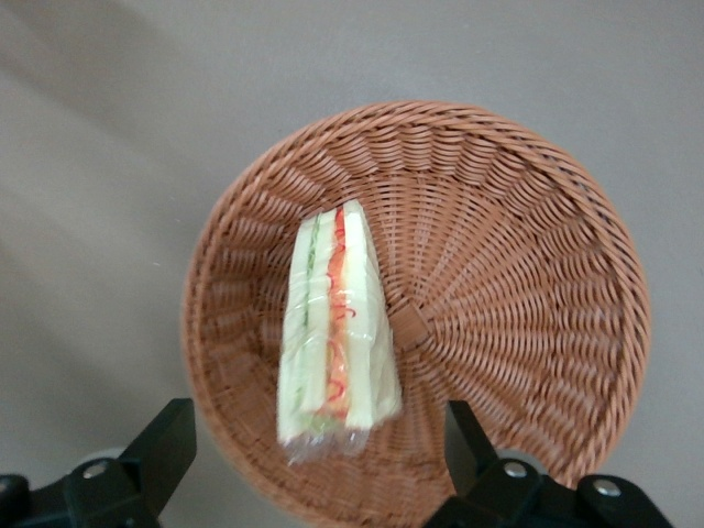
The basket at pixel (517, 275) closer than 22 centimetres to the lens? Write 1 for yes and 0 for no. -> 0
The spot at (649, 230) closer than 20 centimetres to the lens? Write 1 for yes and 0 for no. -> 0
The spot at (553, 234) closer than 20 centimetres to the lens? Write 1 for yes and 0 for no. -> 0
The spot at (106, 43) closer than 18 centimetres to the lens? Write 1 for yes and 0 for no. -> 0
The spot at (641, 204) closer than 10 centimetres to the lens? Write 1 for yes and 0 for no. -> 0
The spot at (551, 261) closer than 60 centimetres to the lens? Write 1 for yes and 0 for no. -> 1
